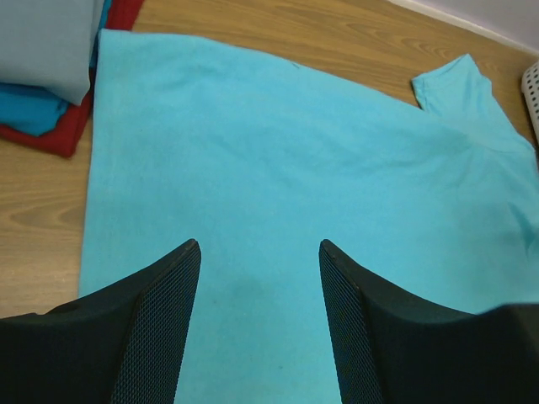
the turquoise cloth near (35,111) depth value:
21 centimetres.
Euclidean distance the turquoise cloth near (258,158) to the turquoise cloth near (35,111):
17 centimetres.
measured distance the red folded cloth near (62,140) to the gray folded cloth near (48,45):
6 centimetres.
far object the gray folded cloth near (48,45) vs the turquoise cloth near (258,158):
The turquoise cloth.
